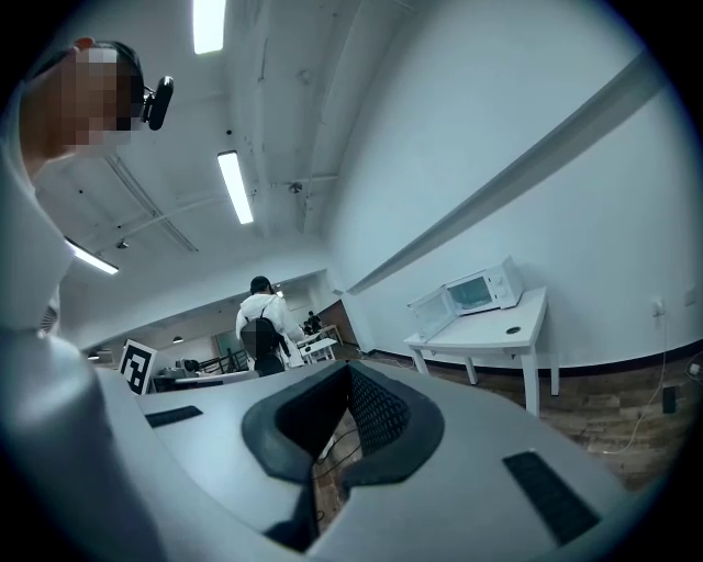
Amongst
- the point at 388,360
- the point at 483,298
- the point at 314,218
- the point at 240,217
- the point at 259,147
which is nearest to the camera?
the point at 483,298

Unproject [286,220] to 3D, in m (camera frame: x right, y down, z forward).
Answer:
(-1.435, -1.267, 3.340)

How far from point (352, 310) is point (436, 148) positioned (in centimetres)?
312.8

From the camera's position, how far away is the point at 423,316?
3.138 ft

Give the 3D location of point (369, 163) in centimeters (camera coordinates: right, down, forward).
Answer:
(19.5, -132.1, 166.7)

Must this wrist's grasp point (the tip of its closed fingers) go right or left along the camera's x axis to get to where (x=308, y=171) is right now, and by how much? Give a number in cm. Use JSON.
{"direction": "left", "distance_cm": 64.7}

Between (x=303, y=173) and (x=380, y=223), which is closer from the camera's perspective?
(x=380, y=223)

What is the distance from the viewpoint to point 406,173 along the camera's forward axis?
1.305 metres

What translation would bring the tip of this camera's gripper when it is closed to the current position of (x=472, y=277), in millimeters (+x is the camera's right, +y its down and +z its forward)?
(752, -62, 791)

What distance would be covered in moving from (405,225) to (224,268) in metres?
3.510

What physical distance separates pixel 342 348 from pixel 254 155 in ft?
16.465

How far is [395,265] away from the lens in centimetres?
209.3

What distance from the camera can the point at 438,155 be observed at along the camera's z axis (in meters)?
0.982

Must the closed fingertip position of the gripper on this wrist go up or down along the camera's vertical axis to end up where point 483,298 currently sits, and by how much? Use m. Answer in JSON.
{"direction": "down", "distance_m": 0.085}

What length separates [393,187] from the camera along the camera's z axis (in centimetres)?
150.2

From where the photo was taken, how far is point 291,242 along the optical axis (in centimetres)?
360.6

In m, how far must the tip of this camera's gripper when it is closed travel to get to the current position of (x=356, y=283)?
2.875

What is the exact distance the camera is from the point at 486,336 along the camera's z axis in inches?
24.13

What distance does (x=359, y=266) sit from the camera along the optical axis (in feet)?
8.705

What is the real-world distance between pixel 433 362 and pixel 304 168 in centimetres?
329.2

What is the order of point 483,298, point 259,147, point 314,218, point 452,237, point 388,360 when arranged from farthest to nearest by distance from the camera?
point 314,218, point 388,360, point 259,147, point 452,237, point 483,298

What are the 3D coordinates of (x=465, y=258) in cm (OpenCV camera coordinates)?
(94.5, -16.9, 123.4)

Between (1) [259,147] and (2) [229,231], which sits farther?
(2) [229,231]

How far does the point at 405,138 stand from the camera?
115.1cm

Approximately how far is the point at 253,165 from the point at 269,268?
80.11 inches

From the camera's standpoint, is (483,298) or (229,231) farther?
(229,231)

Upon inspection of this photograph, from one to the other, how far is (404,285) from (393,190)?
114.6cm
